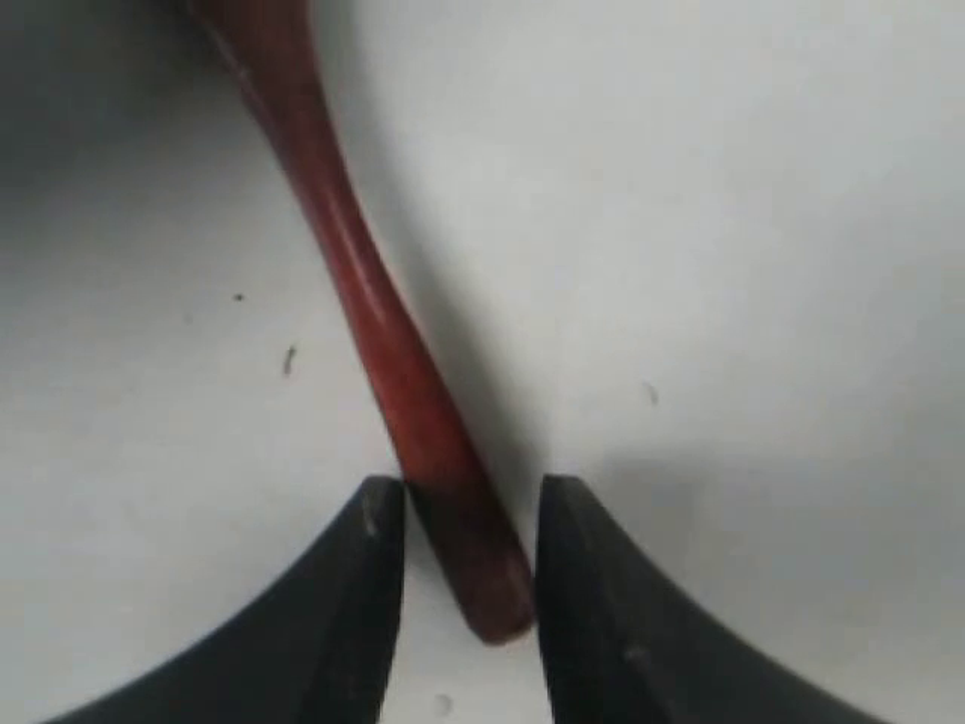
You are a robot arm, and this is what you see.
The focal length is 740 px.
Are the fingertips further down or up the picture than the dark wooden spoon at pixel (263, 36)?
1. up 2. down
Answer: 2. down
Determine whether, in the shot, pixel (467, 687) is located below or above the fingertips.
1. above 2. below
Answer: 2. below
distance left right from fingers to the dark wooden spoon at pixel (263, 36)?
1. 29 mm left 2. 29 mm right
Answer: 1. 29 mm left
